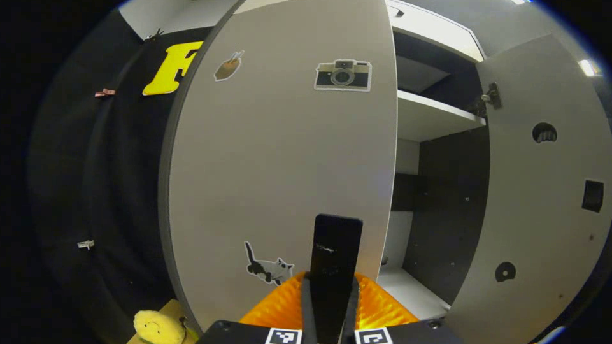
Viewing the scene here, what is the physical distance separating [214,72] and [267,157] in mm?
125

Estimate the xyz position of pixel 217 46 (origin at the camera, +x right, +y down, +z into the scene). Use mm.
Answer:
(-105, -163, 176)

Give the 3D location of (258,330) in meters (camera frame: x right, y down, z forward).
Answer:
(-0.023, 0.075, 0.059)

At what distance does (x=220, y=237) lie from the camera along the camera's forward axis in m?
0.164

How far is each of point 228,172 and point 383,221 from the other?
140mm

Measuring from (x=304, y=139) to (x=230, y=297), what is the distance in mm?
193

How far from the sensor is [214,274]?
162 mm

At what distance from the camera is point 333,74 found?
0.546ft

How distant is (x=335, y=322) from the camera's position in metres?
0.112

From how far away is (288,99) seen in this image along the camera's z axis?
17.3cm

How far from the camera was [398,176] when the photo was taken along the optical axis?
44.3 centimetres

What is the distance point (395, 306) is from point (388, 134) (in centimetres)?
14.7

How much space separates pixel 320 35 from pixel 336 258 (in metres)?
0.234

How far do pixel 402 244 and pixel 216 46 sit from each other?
0.567 meters

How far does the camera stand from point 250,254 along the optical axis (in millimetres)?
164

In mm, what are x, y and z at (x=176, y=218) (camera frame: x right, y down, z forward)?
(-126, 47, 162)

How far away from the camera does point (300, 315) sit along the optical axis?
0.080 meters

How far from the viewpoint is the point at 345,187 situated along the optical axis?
0.159m
